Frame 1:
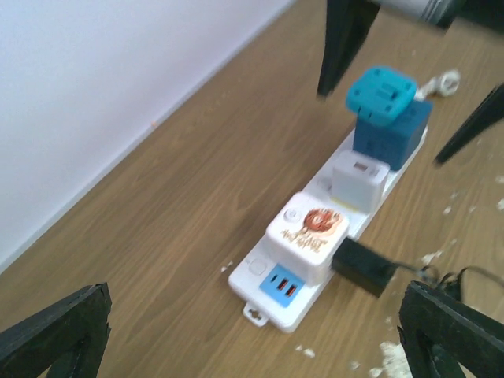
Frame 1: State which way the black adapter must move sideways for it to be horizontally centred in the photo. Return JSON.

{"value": "left"}

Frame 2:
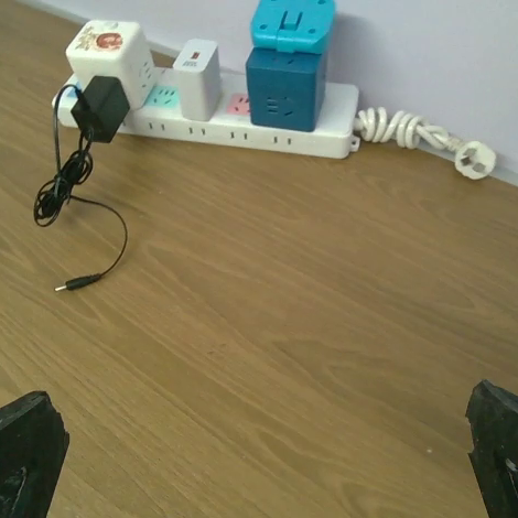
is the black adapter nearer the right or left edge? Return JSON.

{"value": "left"}

